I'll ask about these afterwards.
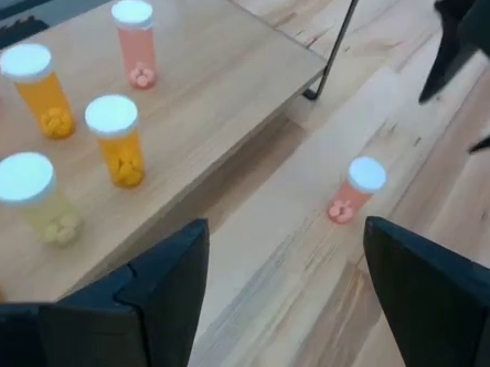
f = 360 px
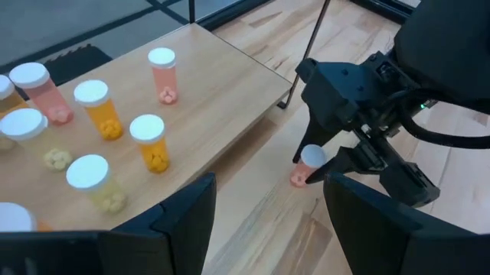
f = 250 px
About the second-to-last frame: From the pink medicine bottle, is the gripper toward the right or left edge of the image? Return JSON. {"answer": "left"}
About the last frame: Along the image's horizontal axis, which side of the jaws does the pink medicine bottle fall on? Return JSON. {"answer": "left"}
